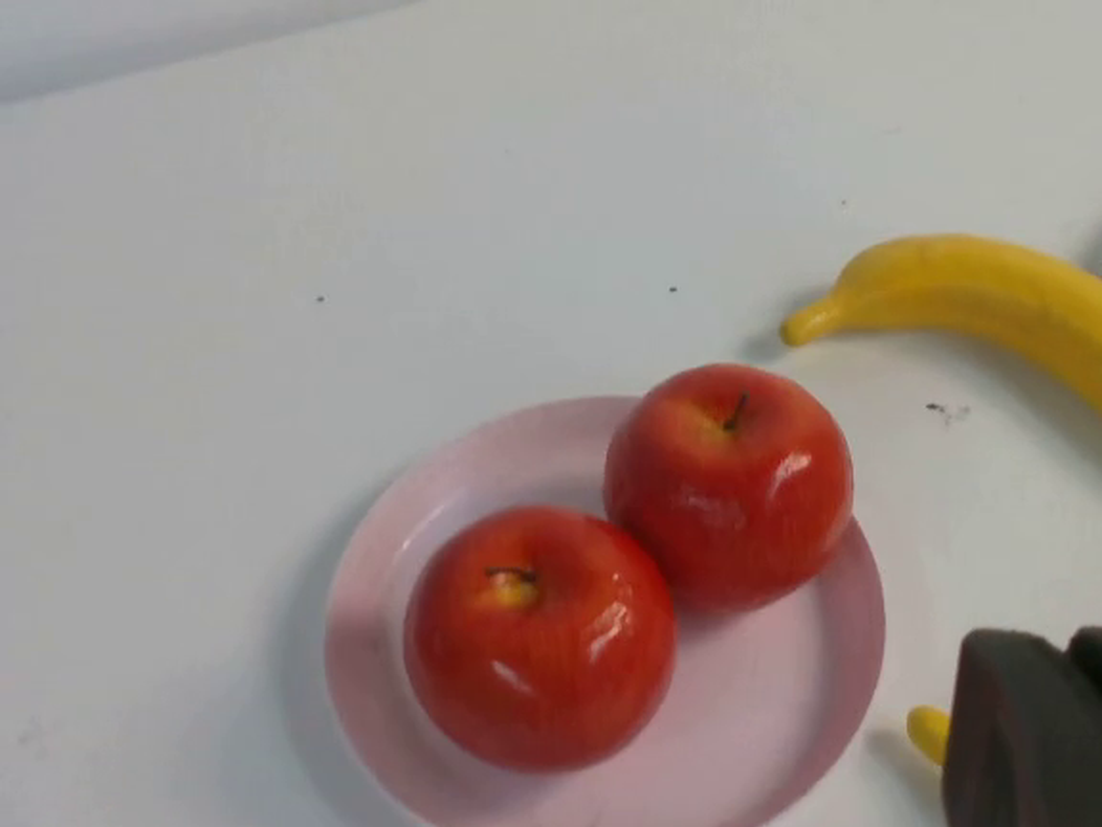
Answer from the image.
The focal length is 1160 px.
Would the left-right distance between the apple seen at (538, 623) and the banana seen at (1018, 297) start shrinking if the apple rolled toward the right of the picture?
A) yes
B) no
A
Suppose the banana gets carried past the apple to its far side. Would it go left or right across the image?
A) right
B) left
B
Pushed sideways the short way to the frame's border, which border does the pink plate seen at (762, 709) hit, left or right?
A) left
B) right
B
